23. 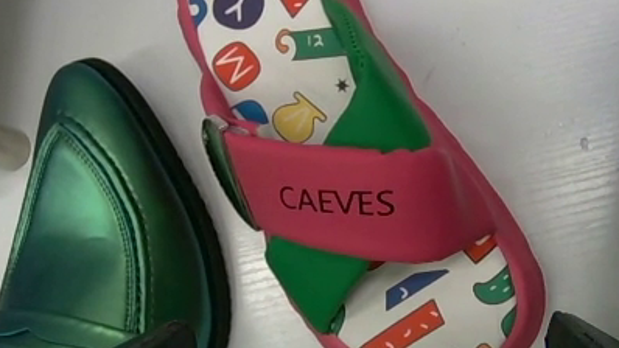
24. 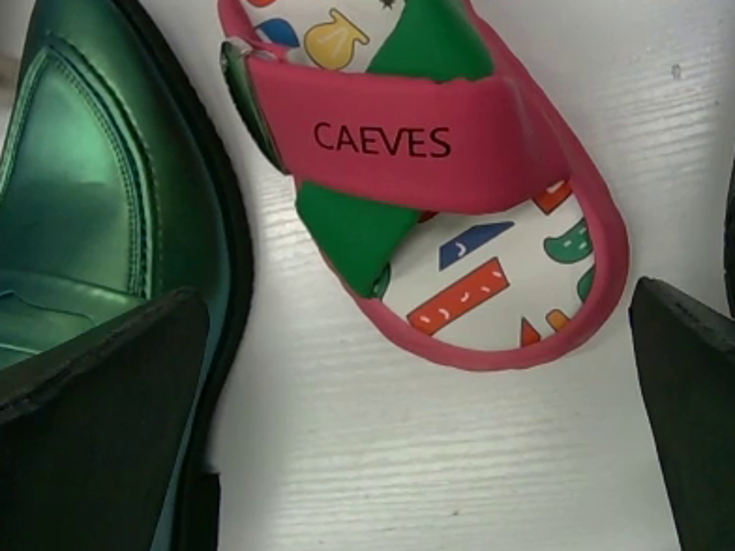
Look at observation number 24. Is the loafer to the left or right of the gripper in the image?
Left
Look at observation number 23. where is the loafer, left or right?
Left
